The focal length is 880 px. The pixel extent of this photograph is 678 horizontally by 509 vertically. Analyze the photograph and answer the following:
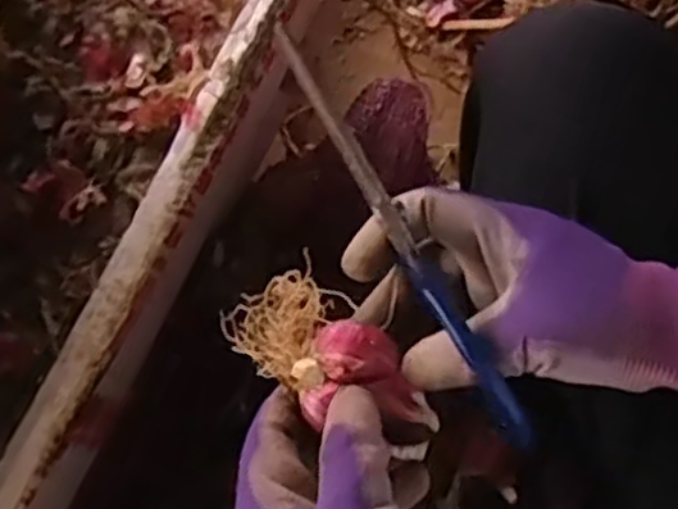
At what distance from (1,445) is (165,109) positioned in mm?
190

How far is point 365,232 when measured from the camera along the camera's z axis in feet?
1.19

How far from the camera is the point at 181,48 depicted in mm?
509

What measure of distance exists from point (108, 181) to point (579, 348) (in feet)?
0.92

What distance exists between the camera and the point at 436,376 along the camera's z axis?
354 millimetres

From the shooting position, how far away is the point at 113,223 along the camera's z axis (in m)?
0.48

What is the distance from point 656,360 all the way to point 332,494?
0.13 meters

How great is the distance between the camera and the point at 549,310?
0.34 meters

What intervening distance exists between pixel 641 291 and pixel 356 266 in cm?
11.7

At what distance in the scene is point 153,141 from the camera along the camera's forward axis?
0.49 m

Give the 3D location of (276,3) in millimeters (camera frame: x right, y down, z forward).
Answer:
(-33, -136, 480)

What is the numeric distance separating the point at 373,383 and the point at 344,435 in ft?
0.14

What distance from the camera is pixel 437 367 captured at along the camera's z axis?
1.157 feet

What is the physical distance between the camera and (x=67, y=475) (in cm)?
42.4

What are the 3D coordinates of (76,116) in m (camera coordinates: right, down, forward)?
(-0.146, -0.078, 0.507)

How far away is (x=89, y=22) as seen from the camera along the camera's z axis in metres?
0.53

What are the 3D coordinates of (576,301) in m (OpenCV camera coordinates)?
(0.094, 0.019, 0.338)
